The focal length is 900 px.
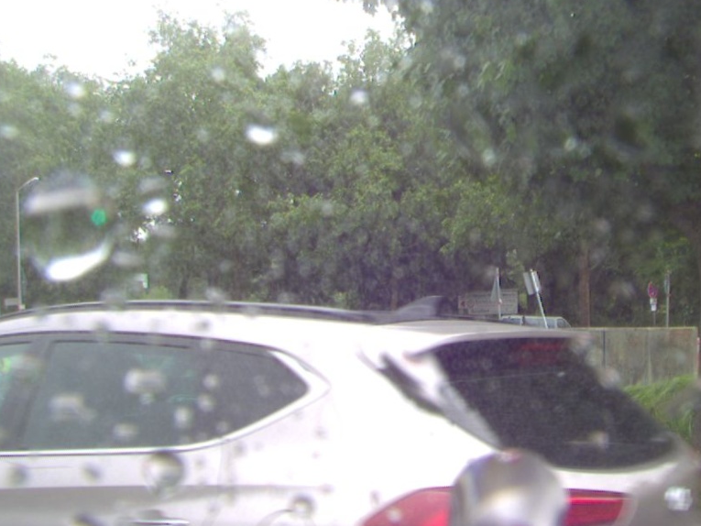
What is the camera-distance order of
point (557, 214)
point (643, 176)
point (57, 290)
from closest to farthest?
point (557, 214), point (643, 176), point (57, 290)

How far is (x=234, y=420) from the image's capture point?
2417mm

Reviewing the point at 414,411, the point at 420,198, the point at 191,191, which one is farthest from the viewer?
the point at 191,191

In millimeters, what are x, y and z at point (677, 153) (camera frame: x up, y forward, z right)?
(839, 7166, 2620)

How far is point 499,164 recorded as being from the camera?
815 centimetres

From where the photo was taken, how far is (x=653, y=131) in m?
7.21

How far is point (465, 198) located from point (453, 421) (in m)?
44.7

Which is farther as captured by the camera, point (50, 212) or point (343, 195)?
point (343, 195)

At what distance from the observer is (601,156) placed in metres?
7.47

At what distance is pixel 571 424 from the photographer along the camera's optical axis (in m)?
2.17

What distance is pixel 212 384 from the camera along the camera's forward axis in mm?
2456

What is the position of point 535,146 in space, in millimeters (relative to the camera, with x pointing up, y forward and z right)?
(901, 7280, 1500)

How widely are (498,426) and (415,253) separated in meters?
53.2

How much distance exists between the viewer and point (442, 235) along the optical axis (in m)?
44.0

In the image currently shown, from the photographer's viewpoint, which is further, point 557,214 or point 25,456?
point 557,214

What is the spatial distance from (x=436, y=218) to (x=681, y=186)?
129 feet

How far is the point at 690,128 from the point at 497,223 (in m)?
35.3

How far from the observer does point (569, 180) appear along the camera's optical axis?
8104mm

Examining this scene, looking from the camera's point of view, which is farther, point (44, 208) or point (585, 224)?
point (44, 208)

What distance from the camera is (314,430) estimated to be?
2254 mm

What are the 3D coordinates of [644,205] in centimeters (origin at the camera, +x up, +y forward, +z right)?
(48, 778, 256)

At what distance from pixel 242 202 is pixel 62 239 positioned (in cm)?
1113

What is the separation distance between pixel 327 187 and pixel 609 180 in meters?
43.7
